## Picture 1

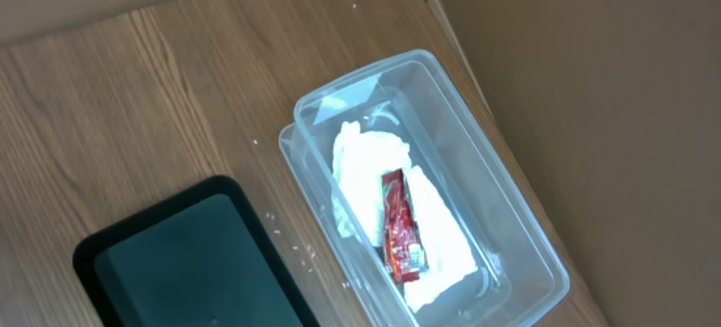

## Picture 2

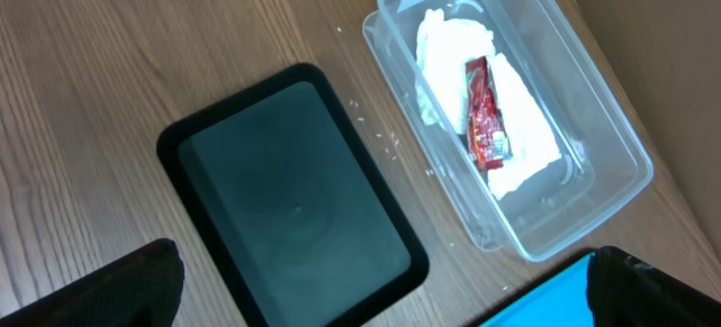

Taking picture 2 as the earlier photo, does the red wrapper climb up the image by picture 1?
no

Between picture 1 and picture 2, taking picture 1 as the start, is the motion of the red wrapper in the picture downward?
no

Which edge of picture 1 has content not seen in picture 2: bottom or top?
top

